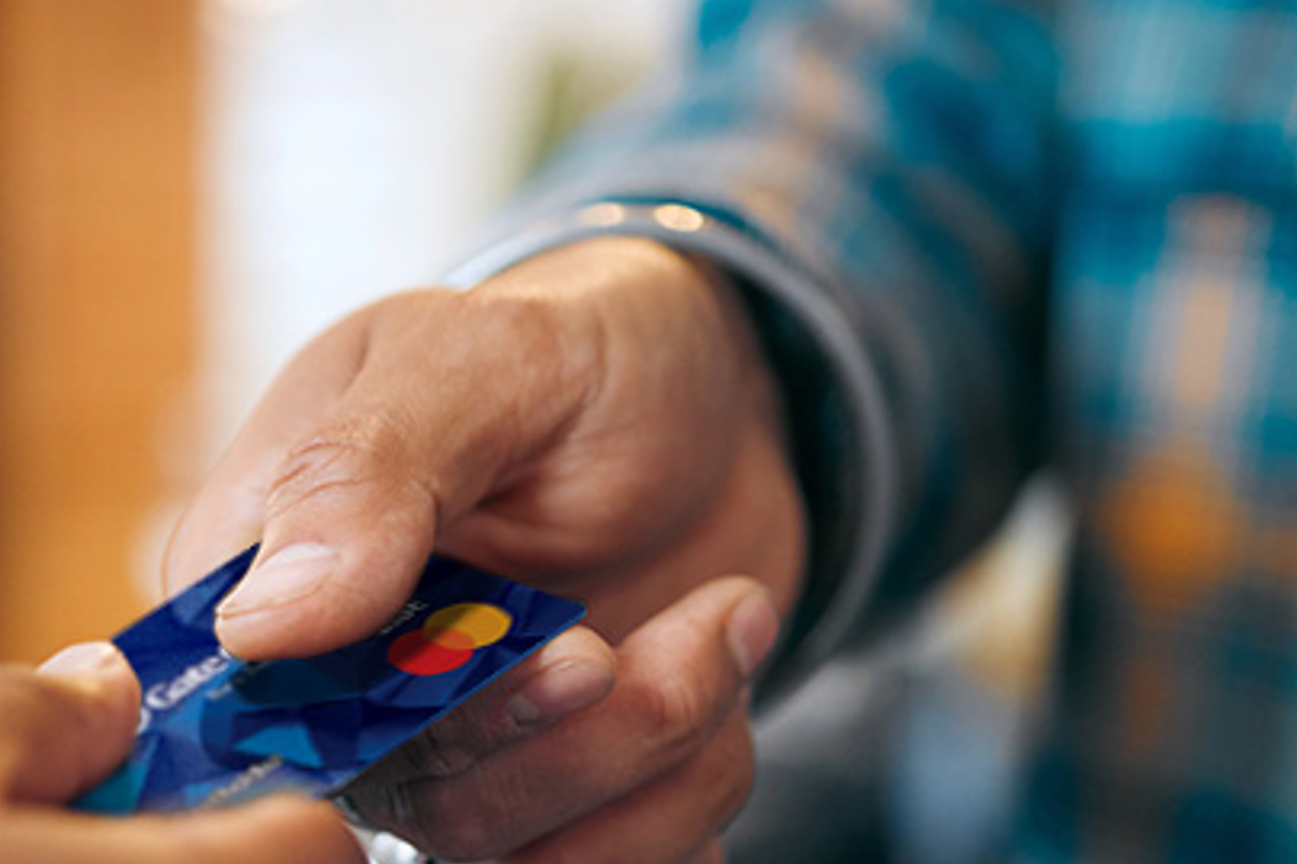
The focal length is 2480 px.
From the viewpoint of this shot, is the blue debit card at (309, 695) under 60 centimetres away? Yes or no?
Yes.
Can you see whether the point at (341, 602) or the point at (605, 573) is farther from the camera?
The point at (605, 573).
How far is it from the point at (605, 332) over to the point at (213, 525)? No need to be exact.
~8 centimetres.
